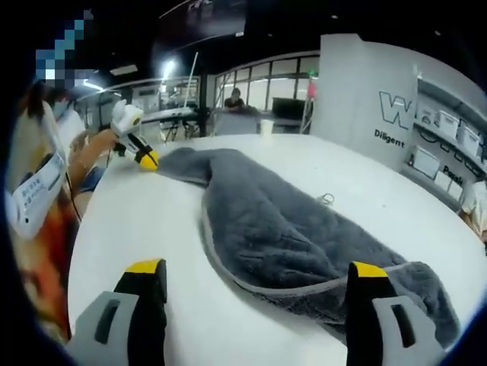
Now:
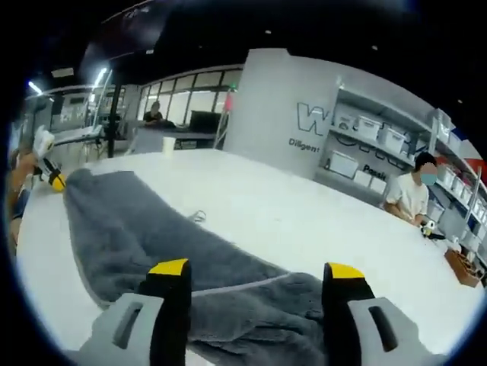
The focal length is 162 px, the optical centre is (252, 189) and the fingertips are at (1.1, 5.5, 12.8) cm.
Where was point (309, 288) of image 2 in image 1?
[427, 276]
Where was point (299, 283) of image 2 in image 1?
[419, 271]
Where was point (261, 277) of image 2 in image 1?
[391, 263]
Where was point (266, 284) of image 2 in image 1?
[397, 269]
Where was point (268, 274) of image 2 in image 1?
[395, 261]
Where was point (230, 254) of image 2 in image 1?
[365, 239]
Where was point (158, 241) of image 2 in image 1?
[298, 220]
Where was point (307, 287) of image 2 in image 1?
[425, 274]
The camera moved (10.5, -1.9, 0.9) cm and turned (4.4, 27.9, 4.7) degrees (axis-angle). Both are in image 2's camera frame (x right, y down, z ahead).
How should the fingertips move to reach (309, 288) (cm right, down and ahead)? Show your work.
In image 1: (427, 276)
Lens distortion: too large to triangulate
Depth by eye ~ 18.3 cm
Right of the camera ~ 7.9 cm
Down from the camera ~ 13.6 cm
Offset = (right, down, depth) - fingertips = (7.9, 13.6, 18.3) - (1.1, 5.5, 12.8) = (6.8, 8.1, 5.5) cm
Between the fingers? no
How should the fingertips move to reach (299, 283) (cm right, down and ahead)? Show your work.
In image 1: (419, 271)
Lens distortion: too large to triangulate
Depth by eye ~ 19.4 cm
Right of the camera ~ 6.7 cm
Down from the camera ~ 13.2 cm
Offset = (right, down, depth) - fingertips = (6.7, 13.2, 19.4) - (1.1, 5.5, 12.8) = (5.6, 7.7, 6.6) cm
Between the fingers? no
